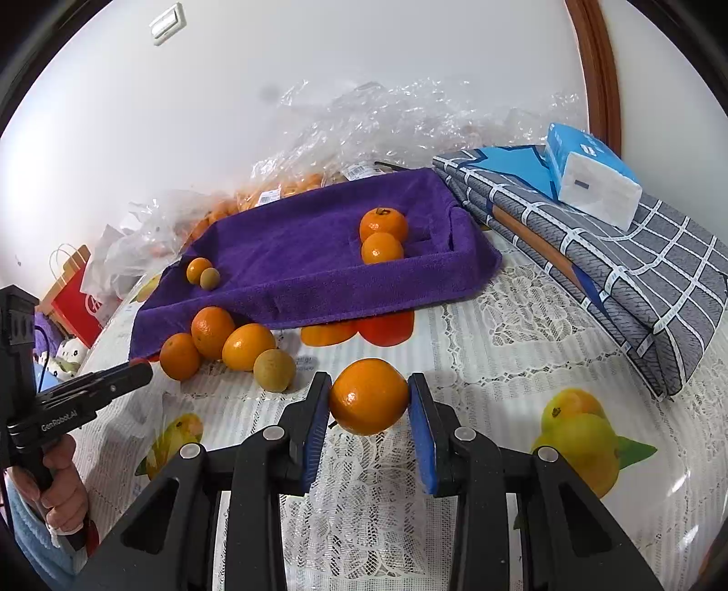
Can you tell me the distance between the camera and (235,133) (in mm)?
423

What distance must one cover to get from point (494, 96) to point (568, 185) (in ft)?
1.02

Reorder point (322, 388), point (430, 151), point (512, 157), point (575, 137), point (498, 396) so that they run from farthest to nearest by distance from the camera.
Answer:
1. point (430, 151)
2. point (512, 157)
3. point (575, 137)
4. point (498, 396)
5. point (322, 388)

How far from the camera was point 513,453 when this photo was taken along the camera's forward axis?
0.07 metres

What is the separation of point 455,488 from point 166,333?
28.4 cm

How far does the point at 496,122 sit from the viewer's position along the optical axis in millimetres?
356

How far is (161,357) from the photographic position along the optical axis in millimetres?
182

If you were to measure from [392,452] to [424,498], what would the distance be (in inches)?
1.17

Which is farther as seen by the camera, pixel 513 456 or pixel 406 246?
pixel 406 246

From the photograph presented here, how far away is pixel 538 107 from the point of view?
0.34m

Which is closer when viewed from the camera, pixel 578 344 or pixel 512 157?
pixel 578 344

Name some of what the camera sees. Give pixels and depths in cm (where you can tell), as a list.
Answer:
- orange (368,395): 10.2 cm
- purple towel-lined tray (318,237): 30.3 cm
- folded grey checked cloth (614,254)
- red bag (82,299)
- blue tissue pack (591,175): 17.1 cm
- pale green fruit (274,369): 15.9 cm

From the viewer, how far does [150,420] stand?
168 mm

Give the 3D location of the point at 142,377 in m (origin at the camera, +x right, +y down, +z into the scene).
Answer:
(-0.181, 0.054, 0.165)

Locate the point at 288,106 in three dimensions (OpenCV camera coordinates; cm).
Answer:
(-14.6, -36.7, 39.3)

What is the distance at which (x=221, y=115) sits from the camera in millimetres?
395

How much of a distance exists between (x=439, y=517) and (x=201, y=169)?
669 mm

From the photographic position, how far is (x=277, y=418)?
0.507ft
